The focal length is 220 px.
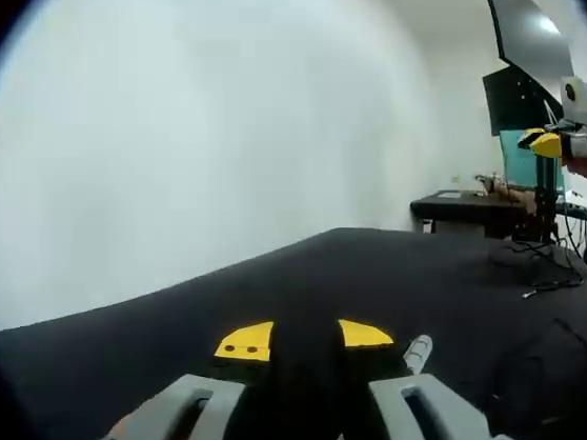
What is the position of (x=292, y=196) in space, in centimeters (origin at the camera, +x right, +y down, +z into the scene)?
(-0.2, -6.0, 56.5)

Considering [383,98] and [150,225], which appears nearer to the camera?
[150,225]

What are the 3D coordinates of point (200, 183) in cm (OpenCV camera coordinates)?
(-18.0, -7.0, 40.0)

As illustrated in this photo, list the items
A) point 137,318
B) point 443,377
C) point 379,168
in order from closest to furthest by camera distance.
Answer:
point 443,377, point 137,318, point 379,168

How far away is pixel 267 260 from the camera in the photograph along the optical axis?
460mm

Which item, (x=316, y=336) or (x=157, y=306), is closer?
(x=316, y=336)

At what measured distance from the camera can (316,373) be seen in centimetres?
14.6

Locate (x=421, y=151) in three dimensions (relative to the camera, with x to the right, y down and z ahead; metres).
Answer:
(0.837, -0.466, 1.251)

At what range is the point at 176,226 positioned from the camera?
373 millimetres

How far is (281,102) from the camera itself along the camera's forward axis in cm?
51.8

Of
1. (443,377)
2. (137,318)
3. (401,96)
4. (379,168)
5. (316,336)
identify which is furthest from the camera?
(401,96)

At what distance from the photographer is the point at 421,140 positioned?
1.252 metres

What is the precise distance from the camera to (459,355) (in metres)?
0.124

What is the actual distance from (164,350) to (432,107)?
7.453ft

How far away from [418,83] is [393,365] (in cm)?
188.9

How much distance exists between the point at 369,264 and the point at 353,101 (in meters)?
0.646

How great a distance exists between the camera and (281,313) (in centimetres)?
25.5

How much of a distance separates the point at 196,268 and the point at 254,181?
0.733 ft

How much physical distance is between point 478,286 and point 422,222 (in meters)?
1.145

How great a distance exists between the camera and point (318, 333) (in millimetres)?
206

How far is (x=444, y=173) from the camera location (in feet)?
5.689

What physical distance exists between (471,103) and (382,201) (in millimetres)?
1760

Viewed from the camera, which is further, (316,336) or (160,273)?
(160,273)
